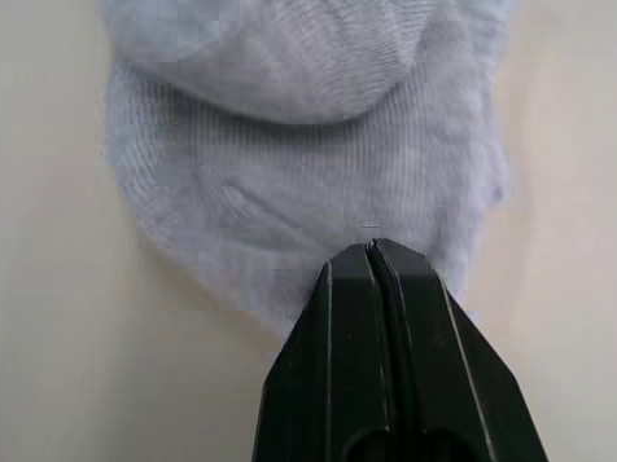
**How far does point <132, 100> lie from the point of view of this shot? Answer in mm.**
104 mm

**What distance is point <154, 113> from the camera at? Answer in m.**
0.103 m

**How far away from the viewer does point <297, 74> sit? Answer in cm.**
9.3 cm

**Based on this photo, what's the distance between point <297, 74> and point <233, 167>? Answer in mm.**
23 mm

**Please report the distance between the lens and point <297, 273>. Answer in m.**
0.098 m

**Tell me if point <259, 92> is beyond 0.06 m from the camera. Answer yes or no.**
yes

